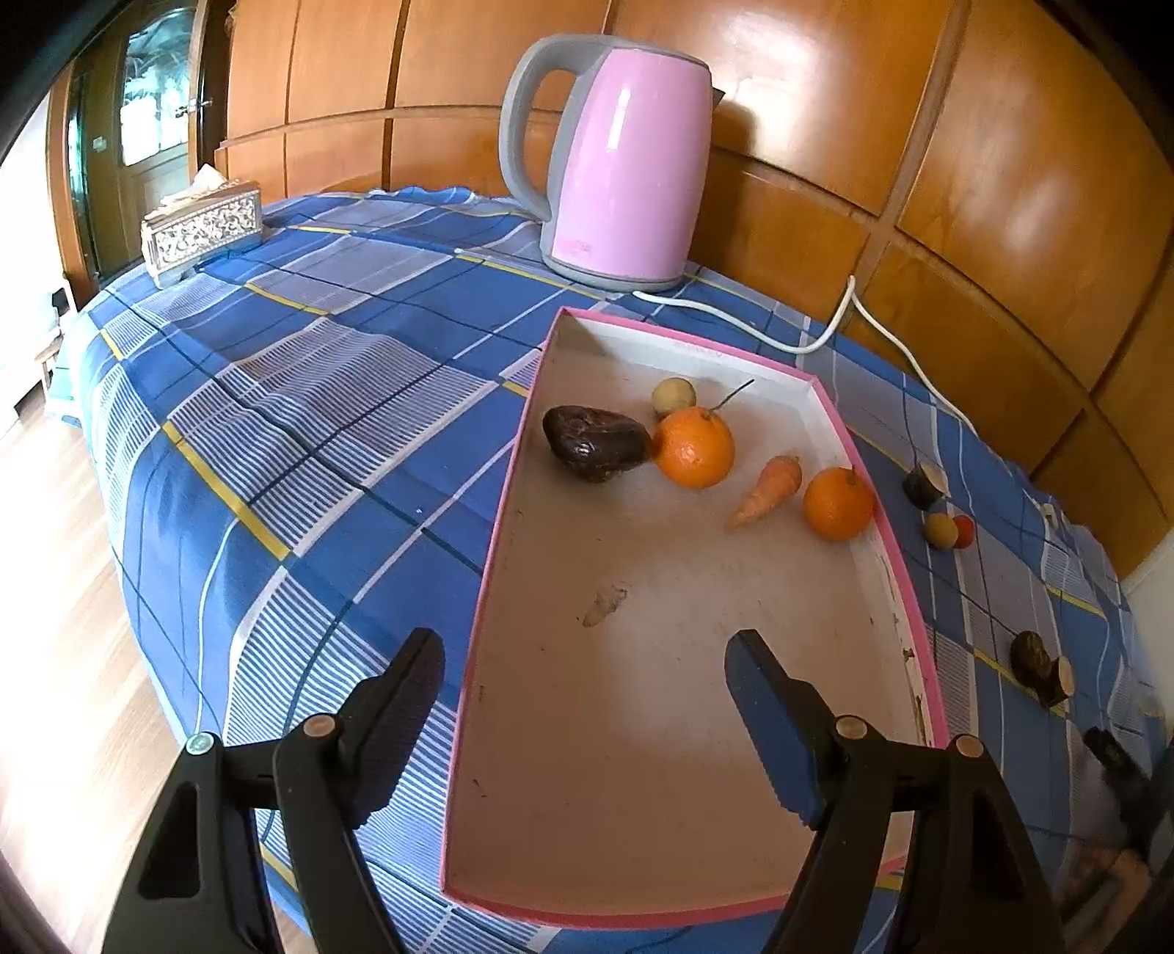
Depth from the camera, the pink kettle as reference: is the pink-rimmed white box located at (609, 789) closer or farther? closer
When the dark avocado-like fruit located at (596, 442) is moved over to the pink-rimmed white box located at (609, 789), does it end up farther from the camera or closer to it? closer
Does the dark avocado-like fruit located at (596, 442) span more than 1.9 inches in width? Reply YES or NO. NO
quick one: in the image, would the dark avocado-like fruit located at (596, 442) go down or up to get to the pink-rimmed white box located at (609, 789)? down
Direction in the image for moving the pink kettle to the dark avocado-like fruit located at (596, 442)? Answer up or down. down
